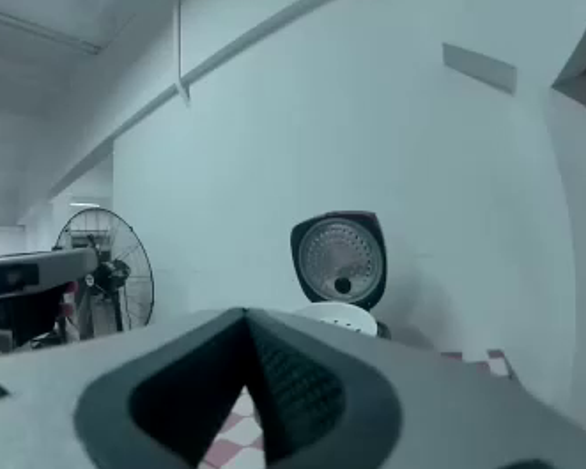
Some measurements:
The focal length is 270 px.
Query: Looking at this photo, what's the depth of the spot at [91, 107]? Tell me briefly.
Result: Maybe 1.98 metres.
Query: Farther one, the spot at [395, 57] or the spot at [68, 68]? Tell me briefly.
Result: the spot at [68, 68]
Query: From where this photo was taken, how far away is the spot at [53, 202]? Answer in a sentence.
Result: I'd say 3.33 metres.
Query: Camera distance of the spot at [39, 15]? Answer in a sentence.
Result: The spot at [39, 15] sits about 1.22 metres away.
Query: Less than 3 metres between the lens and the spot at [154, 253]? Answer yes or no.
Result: Yes
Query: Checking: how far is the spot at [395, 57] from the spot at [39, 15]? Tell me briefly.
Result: Roughly 2.98 metres in a straight line.
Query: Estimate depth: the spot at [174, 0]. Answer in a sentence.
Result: The spot at [174, 0] sits about 1.25 metres away.
